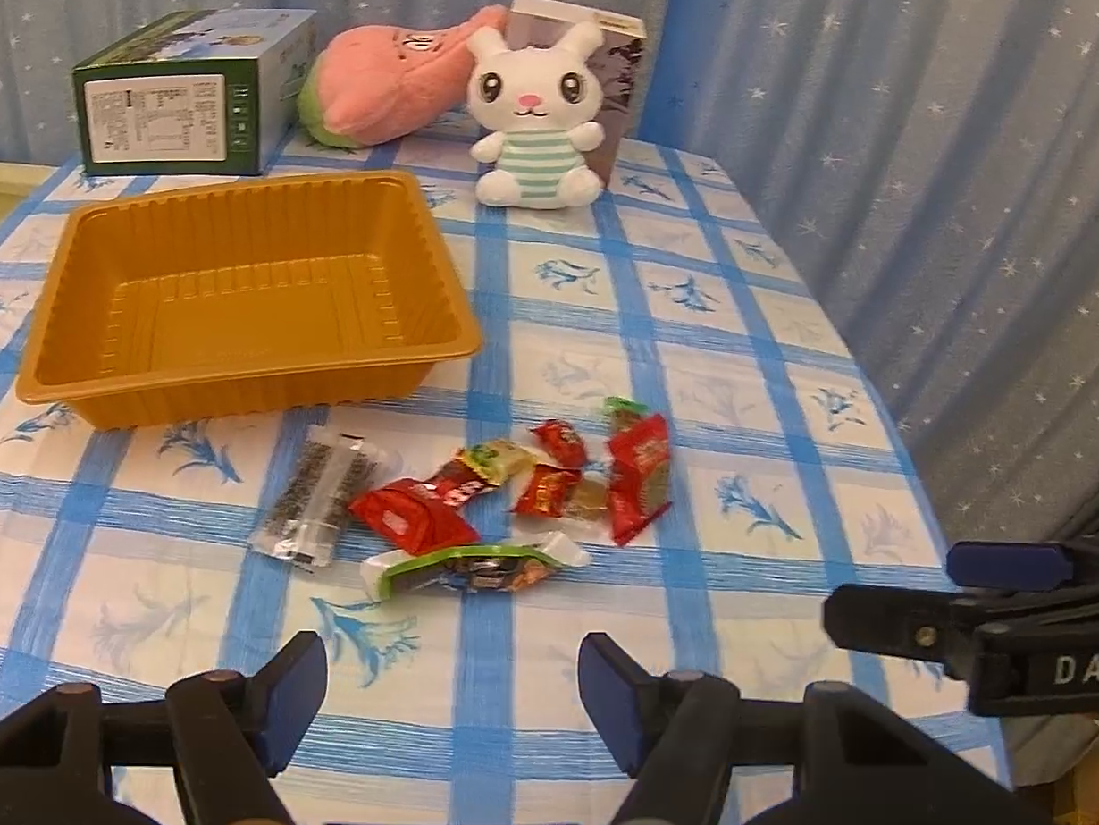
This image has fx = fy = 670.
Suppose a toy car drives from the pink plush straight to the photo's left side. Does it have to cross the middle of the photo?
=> no
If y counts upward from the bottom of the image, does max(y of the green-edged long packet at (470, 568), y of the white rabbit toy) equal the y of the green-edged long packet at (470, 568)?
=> no
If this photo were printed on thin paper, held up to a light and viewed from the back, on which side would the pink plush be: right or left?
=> right
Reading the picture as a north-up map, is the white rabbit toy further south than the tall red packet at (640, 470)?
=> no
